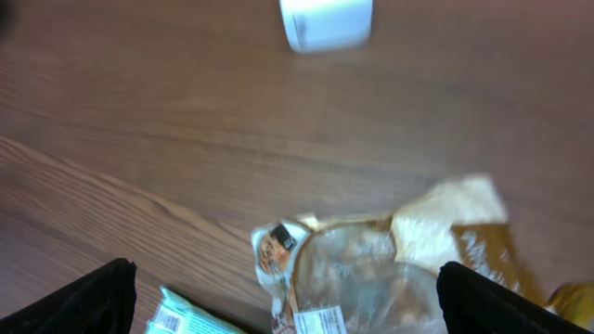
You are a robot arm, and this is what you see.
[request] How far back from the lens is the teal packet?
[reply] 26.5 cm
[request] how much do i slide the jaws over and up or down so they're lined up on the scanner
[reply] 3.0 cm right / 7.6 cm up
[request] Need to align with the teal packet: what's my horizontal and vertical correction?
[reply] 9.3 cm left / 16.3 cm down
[request] Distance from the jaw tips to the bag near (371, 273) along the approach axis?
[reply] 11.4 cm
[request] What's the remaining forward stroke to the scanner?
[reply] 26.6 cm
[request] Left or right: which way must the jaws travel to line up with the bag?
[reply] right
